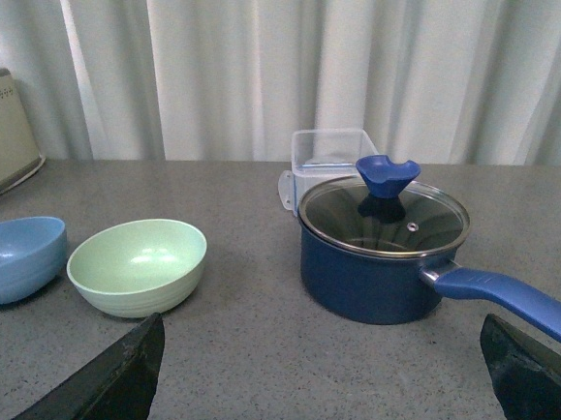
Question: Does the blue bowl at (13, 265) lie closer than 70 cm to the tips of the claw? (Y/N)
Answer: Y

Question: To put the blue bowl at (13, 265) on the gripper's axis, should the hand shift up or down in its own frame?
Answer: down

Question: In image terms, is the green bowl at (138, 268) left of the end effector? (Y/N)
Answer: Y

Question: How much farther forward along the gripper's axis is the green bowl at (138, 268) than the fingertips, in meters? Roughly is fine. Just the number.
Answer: 0.28

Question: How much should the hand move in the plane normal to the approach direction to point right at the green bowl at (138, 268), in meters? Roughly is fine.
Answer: left: 0.17, then down: 0.18

